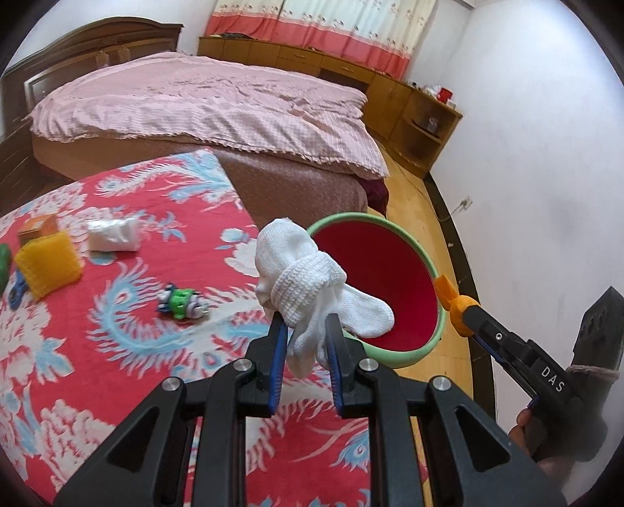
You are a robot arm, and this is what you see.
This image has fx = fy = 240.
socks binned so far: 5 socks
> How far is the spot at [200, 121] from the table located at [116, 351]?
27.2 in
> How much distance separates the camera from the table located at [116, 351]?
5.7 in
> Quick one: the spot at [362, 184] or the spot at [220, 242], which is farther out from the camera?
the spot at [362, 184]
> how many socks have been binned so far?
5 socks have been binned so far.
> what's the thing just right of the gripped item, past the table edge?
It's a round bin or bucket with a green rim and a red inside.
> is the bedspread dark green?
no, it's pink
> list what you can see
bed, socks, bucket, toy car, yellow sponge, wooden block, cabinet, curtains, second gripper
